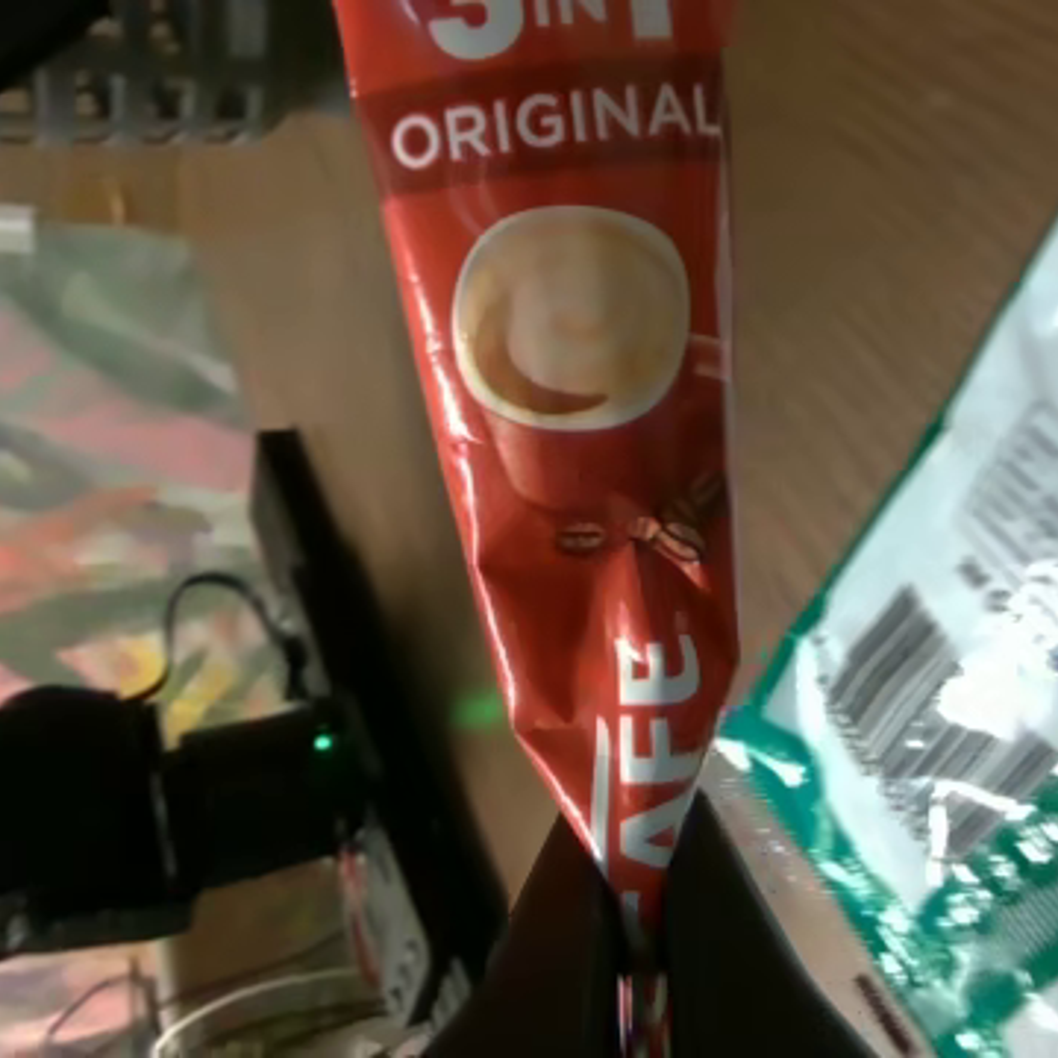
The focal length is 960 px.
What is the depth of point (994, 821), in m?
0.144
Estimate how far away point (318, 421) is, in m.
0.479
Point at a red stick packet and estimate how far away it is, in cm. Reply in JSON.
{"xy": [615, 603], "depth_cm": 7.1}
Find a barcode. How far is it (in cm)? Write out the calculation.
Position in the image: (941, 765)
Edges: (852, 648), (1006, 818)
Size in pixels = sqrt((1006 - 852)**2 + (818 - 648)**2) = 229 px
True size ~ 3.6 cm
Distance from the camera = focal length * true size / size in pixels = 960 * 3.6 / 229 = 15.1 cm
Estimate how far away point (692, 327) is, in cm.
6.5
